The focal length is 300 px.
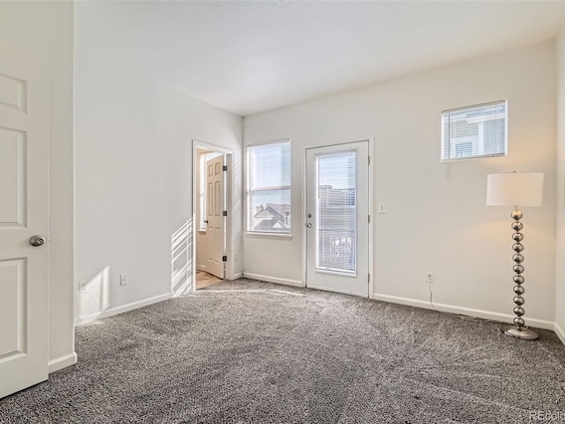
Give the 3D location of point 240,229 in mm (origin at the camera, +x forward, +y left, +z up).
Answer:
(4941, 703, -287)

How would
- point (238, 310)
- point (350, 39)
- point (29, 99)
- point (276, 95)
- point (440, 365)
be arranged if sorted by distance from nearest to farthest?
point (29, 99) < point (440, 365) < point (350, 39) < point (238, 310) < point (276, 95)

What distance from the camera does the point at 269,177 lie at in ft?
15.6

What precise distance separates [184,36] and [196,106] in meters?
1.55

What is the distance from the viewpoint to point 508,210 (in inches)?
120

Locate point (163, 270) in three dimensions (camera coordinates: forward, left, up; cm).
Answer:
(373, 149, -73)

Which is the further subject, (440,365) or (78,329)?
(78,329)

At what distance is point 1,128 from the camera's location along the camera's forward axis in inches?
68.1

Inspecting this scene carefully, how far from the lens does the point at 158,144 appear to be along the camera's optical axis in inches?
145

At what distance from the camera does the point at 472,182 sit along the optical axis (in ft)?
10.5

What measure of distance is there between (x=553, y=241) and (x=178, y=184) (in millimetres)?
4078

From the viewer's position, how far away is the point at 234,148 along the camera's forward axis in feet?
15.8

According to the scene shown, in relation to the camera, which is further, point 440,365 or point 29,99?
point 440,365

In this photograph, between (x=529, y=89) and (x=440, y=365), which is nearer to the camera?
(x=440, y=365)

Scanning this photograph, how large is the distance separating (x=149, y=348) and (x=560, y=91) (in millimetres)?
4186

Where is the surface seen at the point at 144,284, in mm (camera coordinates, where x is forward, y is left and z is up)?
(3522, 1636, -854)

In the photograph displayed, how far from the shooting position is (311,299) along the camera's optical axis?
3.82 meters

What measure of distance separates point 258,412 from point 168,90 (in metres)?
3.64

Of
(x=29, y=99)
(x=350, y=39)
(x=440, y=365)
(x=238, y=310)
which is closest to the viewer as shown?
(x=29, y=99)

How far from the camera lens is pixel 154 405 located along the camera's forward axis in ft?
5.59

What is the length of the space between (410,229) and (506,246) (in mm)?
908

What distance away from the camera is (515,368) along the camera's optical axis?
2.17 metres

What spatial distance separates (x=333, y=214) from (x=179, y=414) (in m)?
2.99
